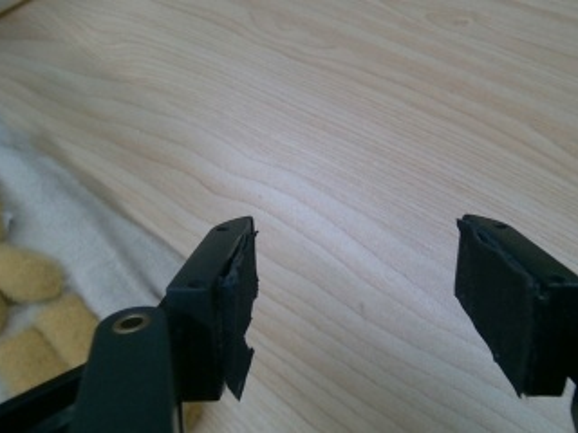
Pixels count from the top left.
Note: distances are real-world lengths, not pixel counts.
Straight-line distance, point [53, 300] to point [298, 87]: 167 millimeters.
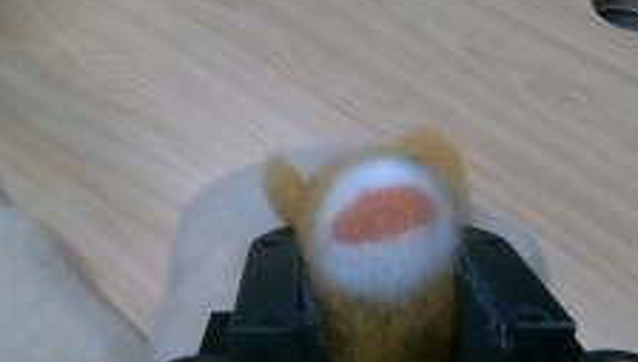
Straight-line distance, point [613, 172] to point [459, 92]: 82 millimeters.
